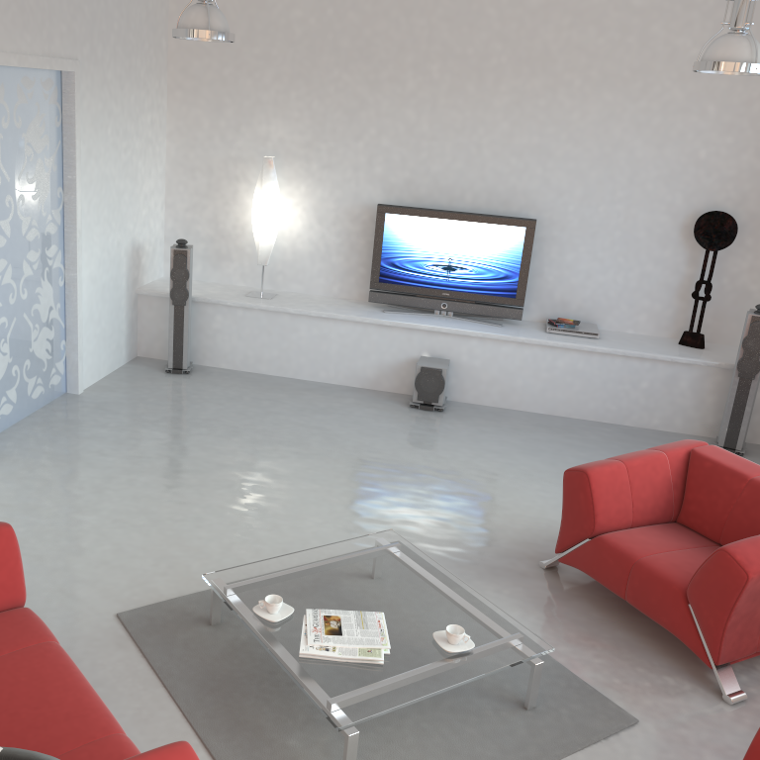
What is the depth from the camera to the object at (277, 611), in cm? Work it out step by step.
Edge pixels: (260, 599), (284, 621)
Physical size across the line of sight ≈ 14.1 cm
Size in pixels = √((284 - 260)² + (621 - 599)²) = 33 px
Focal length ≈ 880 px
Distance = focal length · physical size / size in pixels = 880 · 14.1 / 33 = 376.0 cm
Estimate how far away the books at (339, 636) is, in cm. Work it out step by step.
Edge pixels: (301, 635), (390, 642)
Physical size across the line of sight ≈ 37.4 cm
Size in pixels = √((390 - 301)² + (642 - 635)²) = 89 px
Distance = focal length · physical size / size in pixels = 880 · 37.4 / 89 = 369.8 cm
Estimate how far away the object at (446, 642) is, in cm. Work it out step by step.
Edge pixels: (435, 643), (474, 642)
Physical size across the line of sight ≈ 16.1 cm
Size in pixels = √((474 - 435)² + (643 - 642)²) = 39 px
Distance = focal length · physical size / size in pixels = 880 · 16.1 / 39 = 363.3 cm
